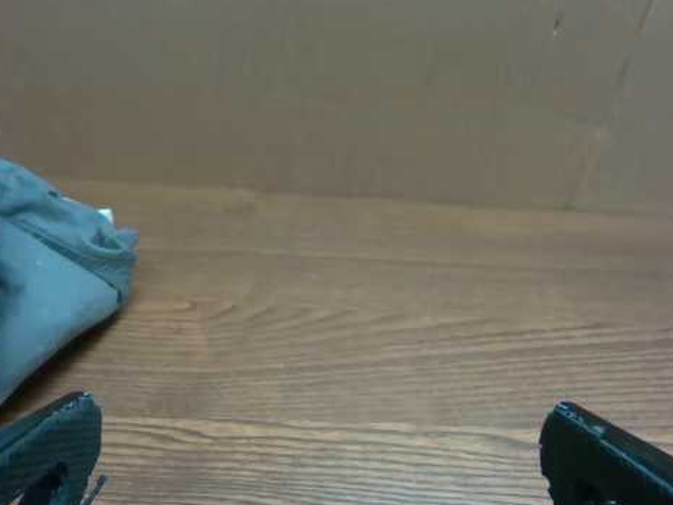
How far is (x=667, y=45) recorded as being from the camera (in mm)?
545

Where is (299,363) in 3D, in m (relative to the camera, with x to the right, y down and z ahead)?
(-0.027, 0.081, 0.341)

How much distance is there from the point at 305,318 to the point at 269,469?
14.1 centimetres

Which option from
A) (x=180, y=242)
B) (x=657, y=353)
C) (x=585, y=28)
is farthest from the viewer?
(x=585, y=28)

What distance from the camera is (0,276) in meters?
0.27

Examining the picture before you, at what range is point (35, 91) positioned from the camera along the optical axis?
0.53 meters

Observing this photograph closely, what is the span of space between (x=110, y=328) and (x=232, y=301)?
97mm

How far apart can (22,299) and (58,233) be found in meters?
0.07

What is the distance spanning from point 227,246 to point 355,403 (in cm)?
23.1

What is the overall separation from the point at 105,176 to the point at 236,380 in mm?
399

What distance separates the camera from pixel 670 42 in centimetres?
54.3

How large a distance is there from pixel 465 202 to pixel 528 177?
0.09 meters

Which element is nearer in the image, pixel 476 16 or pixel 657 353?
pixel 657 353

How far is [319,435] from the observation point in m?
0.29

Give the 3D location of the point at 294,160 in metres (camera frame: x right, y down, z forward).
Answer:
(-0.054, -0.117, 0.594)

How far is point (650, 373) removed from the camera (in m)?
0.37

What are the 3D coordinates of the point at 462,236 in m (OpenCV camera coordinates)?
(0.146, -0.018, 0.547)

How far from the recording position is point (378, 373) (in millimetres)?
341

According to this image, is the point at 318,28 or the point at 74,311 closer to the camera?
the point at 74,311

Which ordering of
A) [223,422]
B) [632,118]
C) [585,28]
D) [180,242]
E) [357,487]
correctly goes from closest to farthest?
[357,487] → [223,422] → [180,242] → [585,28] → [632,118]

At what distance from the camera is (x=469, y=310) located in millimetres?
421

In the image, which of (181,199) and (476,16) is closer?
(476,16)

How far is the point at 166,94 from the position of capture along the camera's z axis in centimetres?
54.1
